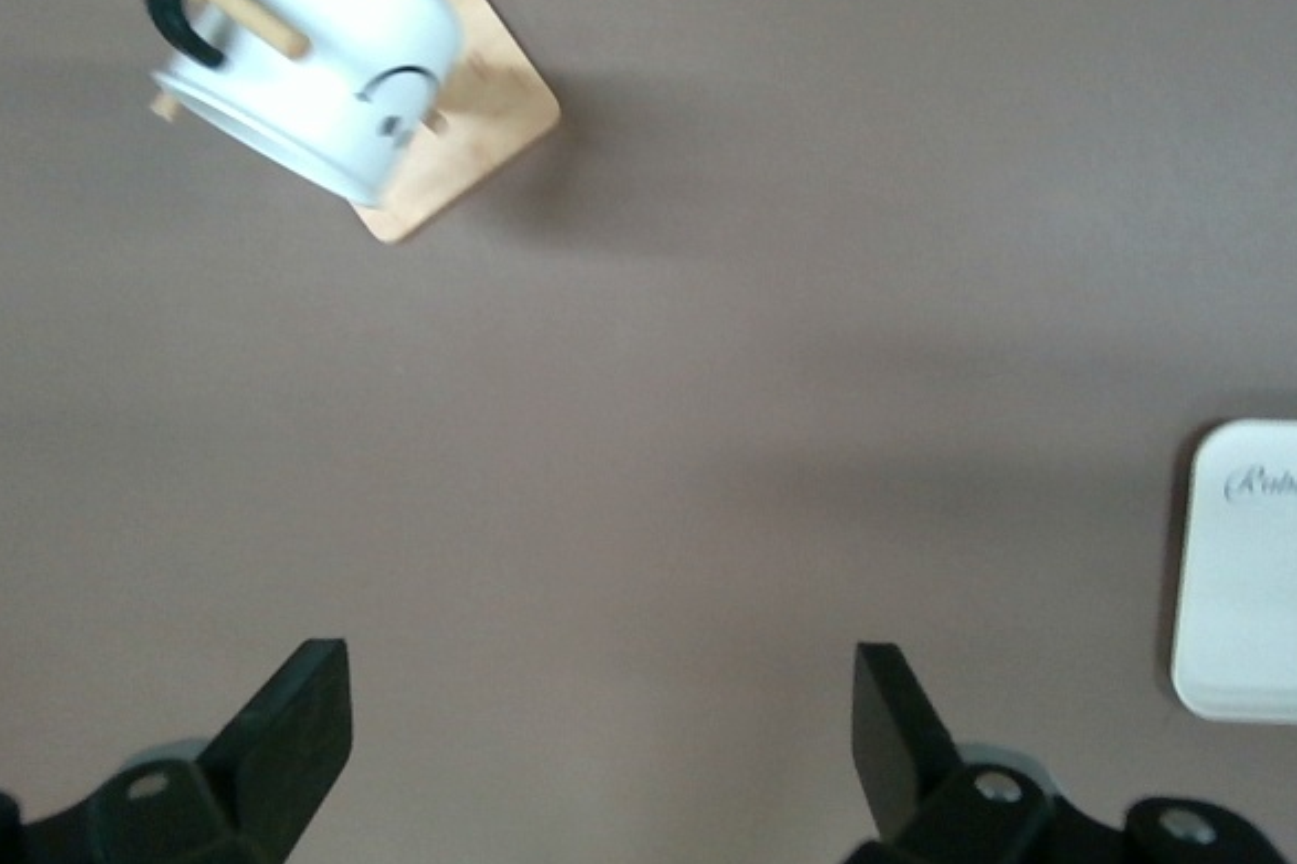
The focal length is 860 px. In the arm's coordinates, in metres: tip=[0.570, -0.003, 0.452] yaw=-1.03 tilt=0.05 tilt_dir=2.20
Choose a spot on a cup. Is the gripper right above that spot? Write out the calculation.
Cup: at (332, 113)
Spot straight below the gripper: (675, 392)
Gap right in the picture ≈ -0.119 m
Gap up in the picture ≈ 0.145 m
Picture right, in the arm's axes = (cos(yaw), sin(yaw)) = (cos(-1.03), sin(-1.03)) = (0.515, -0.857)
Picture up, in the arm's axes = (-sin(yaw), cos(yaw)) = (0.857, 0.515)
Move = gap right * picture right + gap up * picture up = -0.119 * (0.515, -0.857) + 0.145 * (0.857, 0.515) = (0.063, 0.177) m
Target = tip + move = (0.570, -0.003) + (0.063, 0.177) = (0.633, 0.174) m
Length of the move = sqrt(0.063^2 + 0.177^2) = 0.188 m
Lined up (within 0.02 m)? 0.188 >= 0.02, so no
